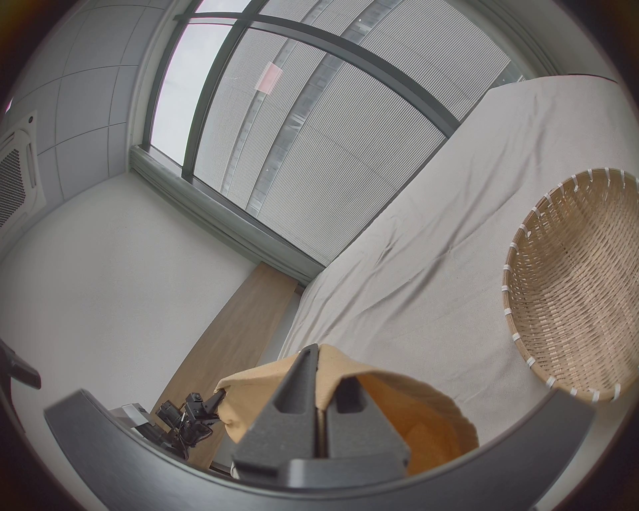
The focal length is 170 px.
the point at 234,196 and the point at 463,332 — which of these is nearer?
the point at 463,332

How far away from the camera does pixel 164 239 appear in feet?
3.815

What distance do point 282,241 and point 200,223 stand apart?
826 mm

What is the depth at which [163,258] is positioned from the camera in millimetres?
1074

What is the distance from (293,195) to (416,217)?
3.009 ft

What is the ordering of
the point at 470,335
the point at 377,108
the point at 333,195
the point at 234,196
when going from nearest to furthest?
the point at 470,335, the point at 377,108, the point at 333,195, the point at 234,196

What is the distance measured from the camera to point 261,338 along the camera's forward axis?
1065mm

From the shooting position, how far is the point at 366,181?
106.1cm

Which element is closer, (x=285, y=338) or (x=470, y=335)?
(x=470, y=335)

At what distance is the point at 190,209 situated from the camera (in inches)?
52.43

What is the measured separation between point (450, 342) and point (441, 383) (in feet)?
0.236

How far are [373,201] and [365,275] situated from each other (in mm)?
640

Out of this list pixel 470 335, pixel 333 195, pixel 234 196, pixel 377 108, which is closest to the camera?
pixel 470 335

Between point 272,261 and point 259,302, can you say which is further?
point 272,261

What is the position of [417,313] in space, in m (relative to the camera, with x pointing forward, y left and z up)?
(0.347, -0.222, -0.131)

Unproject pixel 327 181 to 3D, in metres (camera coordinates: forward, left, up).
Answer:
(1.129, -0.059, 0.512)

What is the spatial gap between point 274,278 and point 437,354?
1.354 m

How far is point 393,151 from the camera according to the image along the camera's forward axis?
91.7 centimetres

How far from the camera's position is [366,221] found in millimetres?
1197

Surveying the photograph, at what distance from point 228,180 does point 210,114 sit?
596 mm

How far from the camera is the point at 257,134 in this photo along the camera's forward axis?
1057 millimetres

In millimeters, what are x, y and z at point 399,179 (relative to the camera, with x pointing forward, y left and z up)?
(991, -513, 488)

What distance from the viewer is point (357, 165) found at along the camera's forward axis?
102.2 centimetres
